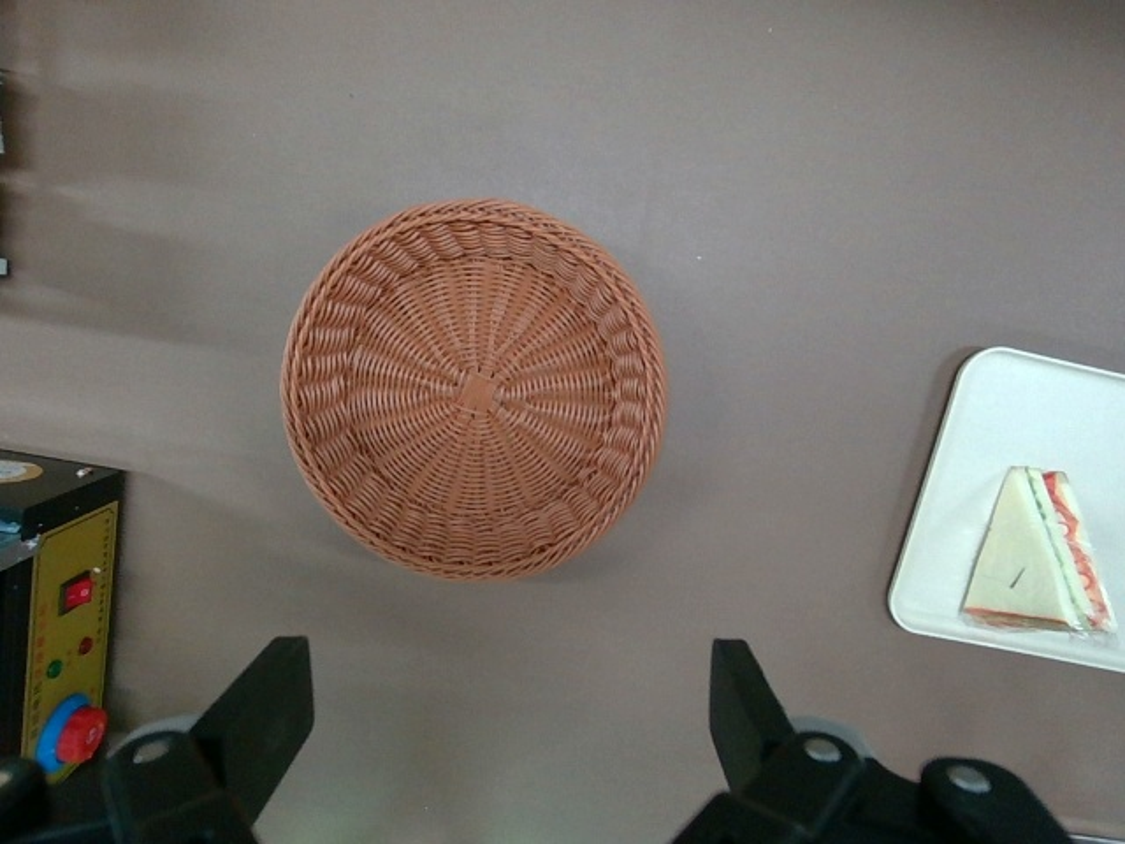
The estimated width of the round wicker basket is 29.1 centimetres.
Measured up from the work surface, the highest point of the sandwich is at 10.4 centimetres.
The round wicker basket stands 5.4 centimetres high.
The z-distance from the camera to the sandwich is 55.0 centimetres.
